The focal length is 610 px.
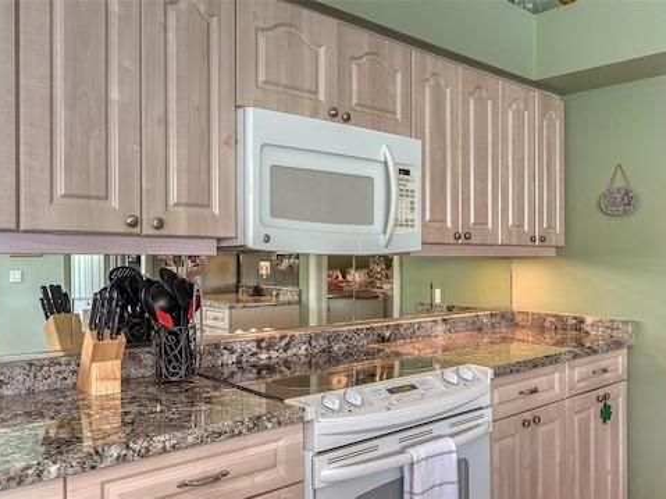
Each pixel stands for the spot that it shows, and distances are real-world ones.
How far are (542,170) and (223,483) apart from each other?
217 centimetres

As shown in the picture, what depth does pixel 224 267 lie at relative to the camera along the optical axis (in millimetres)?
2126

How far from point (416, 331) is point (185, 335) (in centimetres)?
124

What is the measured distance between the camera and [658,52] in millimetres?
2473

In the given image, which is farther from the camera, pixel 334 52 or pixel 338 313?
pixel 338 313

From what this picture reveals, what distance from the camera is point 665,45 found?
245 cm

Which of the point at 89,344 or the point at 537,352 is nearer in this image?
the point at 89,344

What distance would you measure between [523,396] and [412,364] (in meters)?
0.48

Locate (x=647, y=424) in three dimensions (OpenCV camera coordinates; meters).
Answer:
(1.46, 0.81, 2.78)

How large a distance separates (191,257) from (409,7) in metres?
1.23

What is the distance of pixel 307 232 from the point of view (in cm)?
191

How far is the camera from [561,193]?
3.00 metres

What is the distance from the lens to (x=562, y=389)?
2430 mm

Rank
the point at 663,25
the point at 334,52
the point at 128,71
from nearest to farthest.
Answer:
the point at 128,71 → the point at 334,52 → the point at 663,25

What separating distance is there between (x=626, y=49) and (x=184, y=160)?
77.6 inches

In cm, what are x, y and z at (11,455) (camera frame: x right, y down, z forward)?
(-62, 40, 118)

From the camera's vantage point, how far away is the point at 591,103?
9.79ft

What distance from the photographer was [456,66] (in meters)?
2.51

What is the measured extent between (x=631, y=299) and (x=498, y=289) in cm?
66

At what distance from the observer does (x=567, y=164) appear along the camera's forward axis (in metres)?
3.07

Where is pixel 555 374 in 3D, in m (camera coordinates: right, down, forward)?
(0.88, 0.50, 2.39)

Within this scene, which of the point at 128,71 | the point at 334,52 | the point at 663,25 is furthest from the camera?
the point at 663,25

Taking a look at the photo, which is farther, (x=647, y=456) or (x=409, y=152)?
(x=647, y=456)
